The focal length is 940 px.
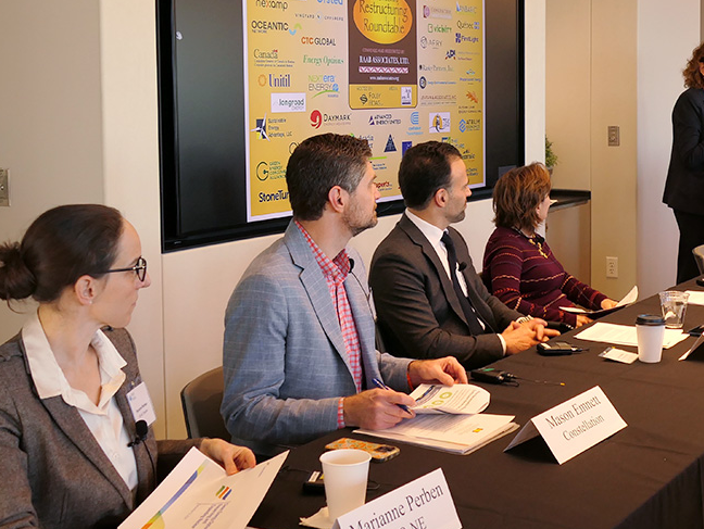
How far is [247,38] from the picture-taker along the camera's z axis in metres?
3.28

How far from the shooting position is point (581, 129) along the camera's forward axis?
6532 millimetres

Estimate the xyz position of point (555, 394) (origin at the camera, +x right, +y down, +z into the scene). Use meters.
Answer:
(0.48, 0.31, 2.18)

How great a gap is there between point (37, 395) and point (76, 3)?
5.14 ft

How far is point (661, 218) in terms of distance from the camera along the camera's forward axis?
6.77 meters

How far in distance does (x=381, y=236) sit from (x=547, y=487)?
8.02 feet

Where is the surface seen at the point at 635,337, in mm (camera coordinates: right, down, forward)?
(844, 217, 2770)

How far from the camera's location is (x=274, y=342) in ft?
7.11

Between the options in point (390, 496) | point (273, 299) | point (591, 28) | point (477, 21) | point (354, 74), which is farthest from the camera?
point (591, 28)

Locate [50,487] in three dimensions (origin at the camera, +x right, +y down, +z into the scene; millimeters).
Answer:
(-507, 375, 1579)

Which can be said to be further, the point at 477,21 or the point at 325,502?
the point at 477,21

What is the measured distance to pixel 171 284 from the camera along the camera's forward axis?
3080 millimetres

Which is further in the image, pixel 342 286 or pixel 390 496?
pixel 342 286

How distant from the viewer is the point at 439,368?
7.40 ft

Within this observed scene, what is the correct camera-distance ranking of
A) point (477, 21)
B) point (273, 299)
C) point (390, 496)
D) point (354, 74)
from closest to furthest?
point (390, 496)
point (273, 299)
point (354, 74)
point (477, 21)

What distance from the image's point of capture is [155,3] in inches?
116

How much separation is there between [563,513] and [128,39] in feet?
6.48

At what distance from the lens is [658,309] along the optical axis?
3198 mm

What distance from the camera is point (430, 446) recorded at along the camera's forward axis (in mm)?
1820

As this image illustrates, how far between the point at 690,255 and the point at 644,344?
355 cm

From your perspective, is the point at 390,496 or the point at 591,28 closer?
the point at 390,496

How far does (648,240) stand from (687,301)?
360cm

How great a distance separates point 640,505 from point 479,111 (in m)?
3.30
